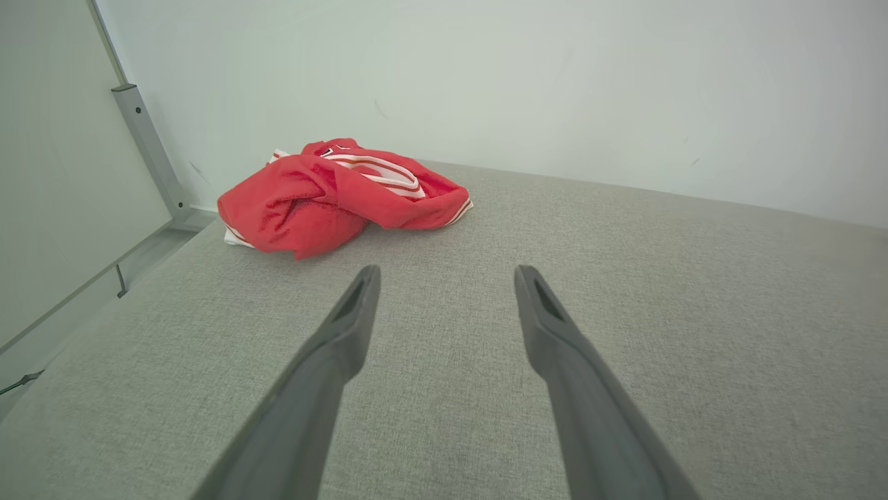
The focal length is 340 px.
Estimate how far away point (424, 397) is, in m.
0.20
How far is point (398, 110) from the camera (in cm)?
58.6
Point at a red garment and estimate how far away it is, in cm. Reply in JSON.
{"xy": [300, 207], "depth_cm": 25.4}
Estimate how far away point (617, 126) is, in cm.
54.3
